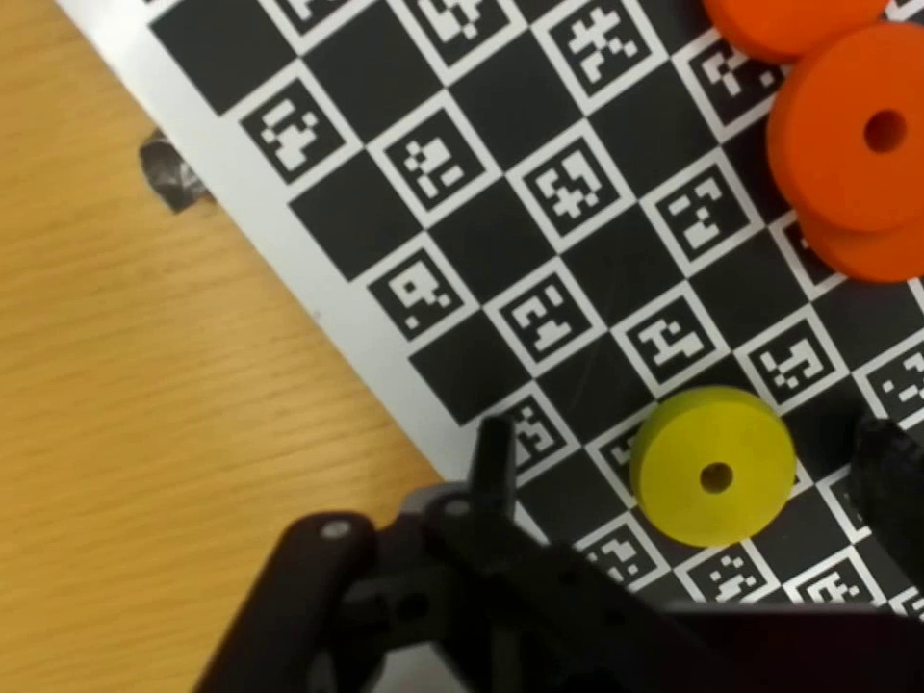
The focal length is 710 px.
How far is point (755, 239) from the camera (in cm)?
15.0
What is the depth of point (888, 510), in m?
0.145
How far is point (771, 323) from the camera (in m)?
0.156
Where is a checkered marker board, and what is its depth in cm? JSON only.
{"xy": [477, 160], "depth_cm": 14.3}
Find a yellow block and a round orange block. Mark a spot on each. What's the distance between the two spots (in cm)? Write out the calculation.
Yellow block: at (712, 463), depth: about 16.0 cm
Round orange block: at (875, 116), depth: about 12.8 cm
Gap across the image: about 7.2 cm
Depth gap = 16.0 - 12.8 = 3.2 cm
Distance = sqrt(gap across the image^2 + depth gap^2) = sqrt(7.2^2 + 3.2^2) = 7.9 cm
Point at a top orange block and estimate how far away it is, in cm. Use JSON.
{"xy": [777, 30], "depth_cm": 12.9}
